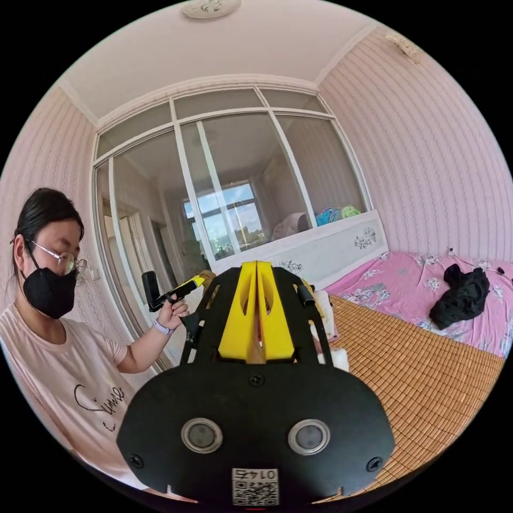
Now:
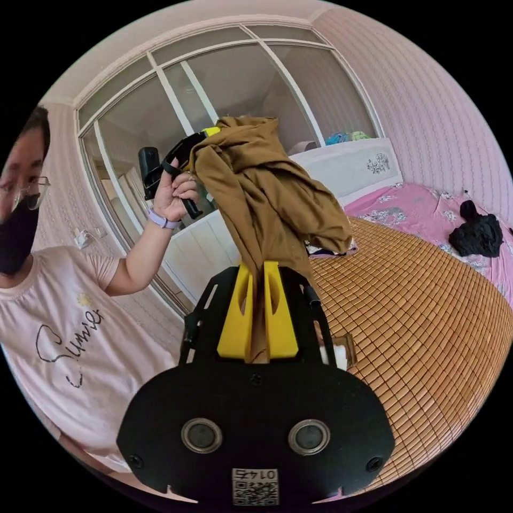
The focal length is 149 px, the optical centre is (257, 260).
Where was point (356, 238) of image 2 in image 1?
[338, 322]
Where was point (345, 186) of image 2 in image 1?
[332, 265]
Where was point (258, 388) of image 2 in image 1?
on the gripper
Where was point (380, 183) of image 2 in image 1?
[366, 258]
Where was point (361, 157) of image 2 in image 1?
[349, 235]
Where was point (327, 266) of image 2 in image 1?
hidden
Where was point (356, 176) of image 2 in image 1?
[343, 254]
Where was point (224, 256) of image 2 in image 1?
hidden
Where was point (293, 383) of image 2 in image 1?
on the gripper
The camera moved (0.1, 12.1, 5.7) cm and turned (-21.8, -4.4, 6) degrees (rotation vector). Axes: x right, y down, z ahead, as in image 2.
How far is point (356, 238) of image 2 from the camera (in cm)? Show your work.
Match in image 1: (338, 322)
Lens distortion: too large to triangulate
Depth ≈ 66.3 cm
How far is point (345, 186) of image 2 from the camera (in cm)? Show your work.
Match in image 1: (332, 265)
Lens distortion: too large to triangulate
Depth ≈ 92.4 cm
